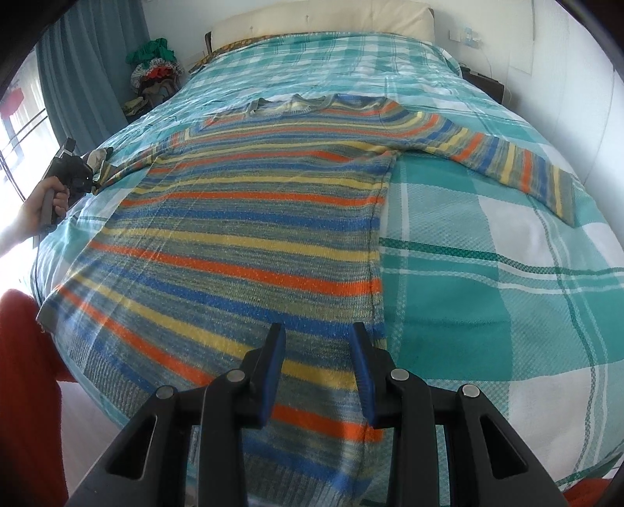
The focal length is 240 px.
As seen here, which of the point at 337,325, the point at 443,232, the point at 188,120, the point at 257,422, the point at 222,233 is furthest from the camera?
the point at 188,120

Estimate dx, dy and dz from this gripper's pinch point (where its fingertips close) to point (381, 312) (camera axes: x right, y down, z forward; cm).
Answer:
(3.6, -1.2, 0.0)

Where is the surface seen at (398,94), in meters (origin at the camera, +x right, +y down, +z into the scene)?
(0.173, -0.364, 0.385)

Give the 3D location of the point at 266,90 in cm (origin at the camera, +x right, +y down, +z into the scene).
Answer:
(-14.1, -50.6, 53.8)

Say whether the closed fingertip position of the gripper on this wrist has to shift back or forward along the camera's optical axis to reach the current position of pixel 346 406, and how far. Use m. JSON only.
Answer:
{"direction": "back", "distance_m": 0.025}

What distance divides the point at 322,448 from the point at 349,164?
0.233 meters

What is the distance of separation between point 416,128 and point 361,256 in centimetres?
24.6

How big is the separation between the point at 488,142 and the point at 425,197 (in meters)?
0.187

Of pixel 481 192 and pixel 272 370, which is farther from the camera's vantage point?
pixel 481 192

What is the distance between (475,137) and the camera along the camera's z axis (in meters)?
0.246

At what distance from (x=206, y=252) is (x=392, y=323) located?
5.66 inches

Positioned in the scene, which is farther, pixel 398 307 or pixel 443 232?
pixel 443 232

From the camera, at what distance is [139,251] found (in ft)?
0.619

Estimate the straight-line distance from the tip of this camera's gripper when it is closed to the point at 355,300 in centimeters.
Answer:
2.9

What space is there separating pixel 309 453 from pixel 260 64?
162.3cm

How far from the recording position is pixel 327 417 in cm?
10.2

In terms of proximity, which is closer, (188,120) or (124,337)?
(124,337)

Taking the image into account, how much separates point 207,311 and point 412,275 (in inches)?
5.29

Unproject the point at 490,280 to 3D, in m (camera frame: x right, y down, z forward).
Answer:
(0.120, 0.008, 0.133)

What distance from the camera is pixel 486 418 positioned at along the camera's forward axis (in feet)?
0.165

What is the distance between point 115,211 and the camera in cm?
25.0

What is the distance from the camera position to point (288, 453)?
9.1cm

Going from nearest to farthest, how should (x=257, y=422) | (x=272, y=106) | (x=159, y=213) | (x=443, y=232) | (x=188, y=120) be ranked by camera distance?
(x=257, y=422)
(x=443, y=232)
(x=159, y=213)
(x=272, y=106)
(x=188, y=120)

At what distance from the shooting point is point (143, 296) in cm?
15.5

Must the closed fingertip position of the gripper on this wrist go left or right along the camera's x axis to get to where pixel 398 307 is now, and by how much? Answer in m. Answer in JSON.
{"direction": "right", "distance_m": 0.047}

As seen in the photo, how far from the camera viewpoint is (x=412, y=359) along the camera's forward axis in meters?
0.114

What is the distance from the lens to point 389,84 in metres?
0.461
